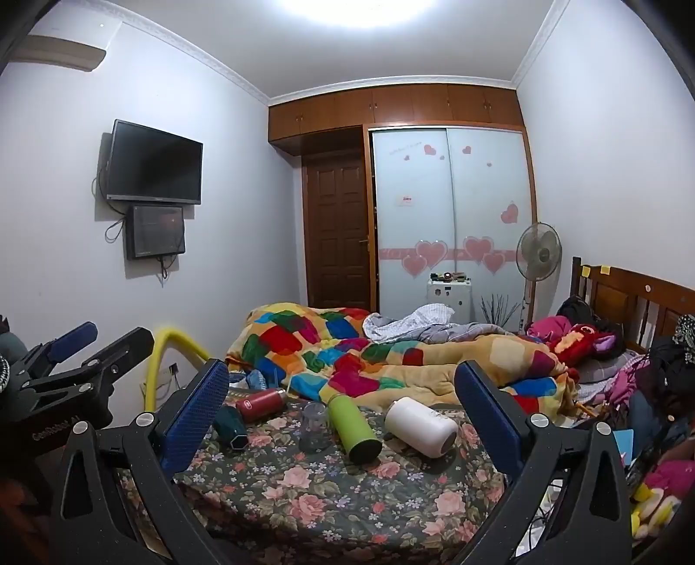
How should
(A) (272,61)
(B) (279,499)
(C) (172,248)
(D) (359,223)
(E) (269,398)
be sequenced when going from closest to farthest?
(B) (279,499), (E) (269,398), (C) (172,248), (A) (272,61), (D) (359,223)

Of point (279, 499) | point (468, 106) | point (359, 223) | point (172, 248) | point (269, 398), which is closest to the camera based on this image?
point (279, 499)

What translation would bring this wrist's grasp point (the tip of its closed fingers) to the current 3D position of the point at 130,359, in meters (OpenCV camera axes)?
(-0.111, 0.001, -0.023)

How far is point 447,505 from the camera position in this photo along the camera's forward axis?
30.5 cm

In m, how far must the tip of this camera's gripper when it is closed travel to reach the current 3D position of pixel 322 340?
1.134

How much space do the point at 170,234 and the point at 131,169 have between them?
18.60 inches

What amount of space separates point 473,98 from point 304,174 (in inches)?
85.14

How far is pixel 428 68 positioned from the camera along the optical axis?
1.752 meters

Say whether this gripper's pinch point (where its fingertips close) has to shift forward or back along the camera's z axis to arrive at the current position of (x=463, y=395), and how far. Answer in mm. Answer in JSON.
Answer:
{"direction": "back", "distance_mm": 29}

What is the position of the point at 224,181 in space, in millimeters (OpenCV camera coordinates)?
(-918, -848, 1907)

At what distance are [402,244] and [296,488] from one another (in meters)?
2.209

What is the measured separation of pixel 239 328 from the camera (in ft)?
7.111

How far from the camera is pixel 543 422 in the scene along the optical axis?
6.2 cm

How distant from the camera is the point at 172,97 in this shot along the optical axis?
1.206 metres

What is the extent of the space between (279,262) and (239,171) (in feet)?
3.655

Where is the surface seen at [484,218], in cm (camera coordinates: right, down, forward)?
(129.2, -60.7, 207.6)

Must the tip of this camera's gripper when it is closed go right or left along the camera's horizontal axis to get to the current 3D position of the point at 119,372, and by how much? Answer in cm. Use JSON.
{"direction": "left", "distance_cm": 11.0}

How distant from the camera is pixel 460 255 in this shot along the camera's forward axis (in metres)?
2.201

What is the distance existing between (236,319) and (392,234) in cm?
155.1

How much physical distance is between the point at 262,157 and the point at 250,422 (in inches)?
100.00

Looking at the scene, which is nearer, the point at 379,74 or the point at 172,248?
the point at 172,248

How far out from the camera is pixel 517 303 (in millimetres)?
2054

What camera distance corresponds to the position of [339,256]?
3.170 m

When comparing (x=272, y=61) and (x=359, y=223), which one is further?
(x=359, y=223)

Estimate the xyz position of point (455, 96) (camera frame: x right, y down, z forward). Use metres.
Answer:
(1.102, -1.808, 1.889)

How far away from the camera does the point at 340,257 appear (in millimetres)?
3165

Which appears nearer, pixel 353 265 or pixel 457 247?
pixel 457 247
